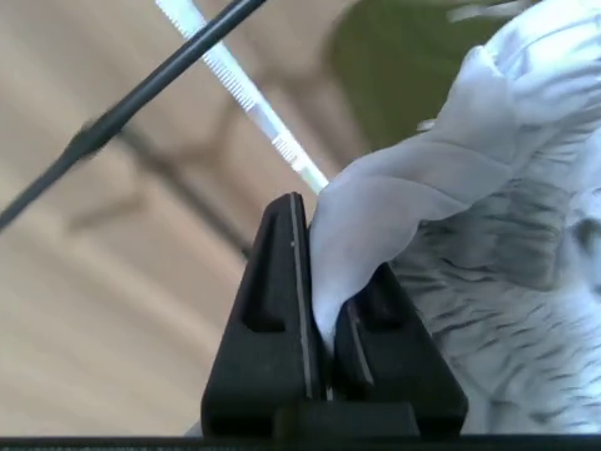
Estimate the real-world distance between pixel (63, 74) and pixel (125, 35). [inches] 4.0 inches
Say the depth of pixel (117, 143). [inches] 24.0 inches
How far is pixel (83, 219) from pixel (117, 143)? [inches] 6.3 inches
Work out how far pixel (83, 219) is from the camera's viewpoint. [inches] 26.5 inches
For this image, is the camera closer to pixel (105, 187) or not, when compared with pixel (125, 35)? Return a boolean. false
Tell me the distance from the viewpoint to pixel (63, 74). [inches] 20.7 inches
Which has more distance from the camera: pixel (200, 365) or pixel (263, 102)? pixel (200, 365)
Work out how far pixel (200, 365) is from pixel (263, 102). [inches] 26.4 inches
